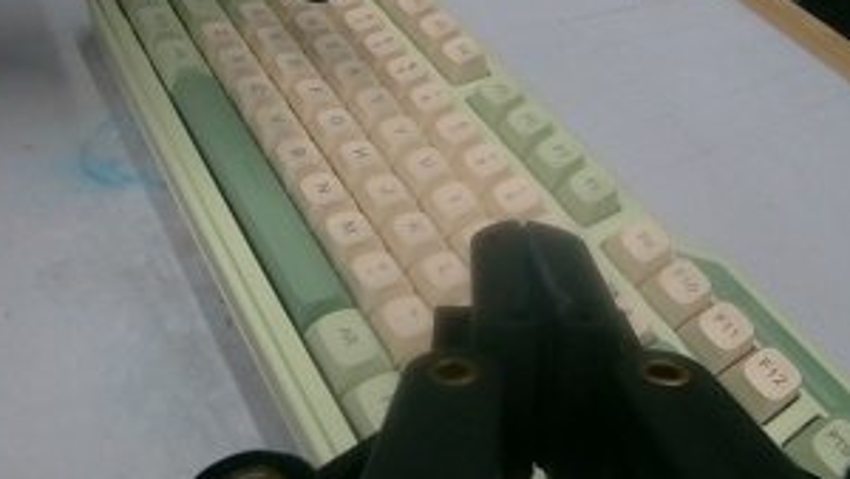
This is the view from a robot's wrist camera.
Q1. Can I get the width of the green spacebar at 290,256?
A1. 1.7 centimeters

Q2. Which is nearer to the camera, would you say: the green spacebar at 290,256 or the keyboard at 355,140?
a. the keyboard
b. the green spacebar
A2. b

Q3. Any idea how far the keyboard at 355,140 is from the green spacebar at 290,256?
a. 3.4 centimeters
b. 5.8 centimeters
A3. b

